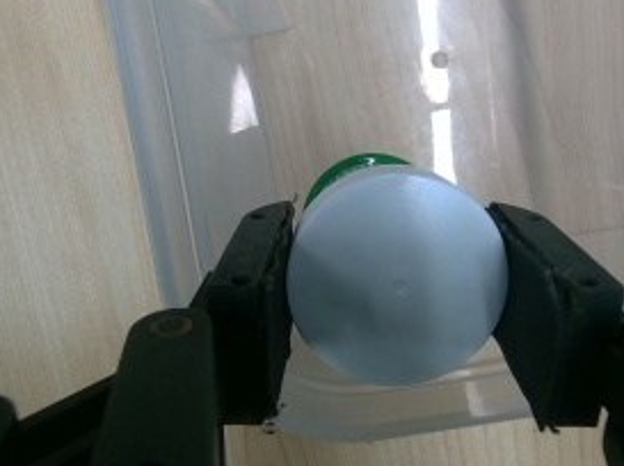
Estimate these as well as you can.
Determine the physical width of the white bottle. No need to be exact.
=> Just about 4 cm.
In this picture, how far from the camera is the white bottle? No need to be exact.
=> I'd estimate 8 cm.
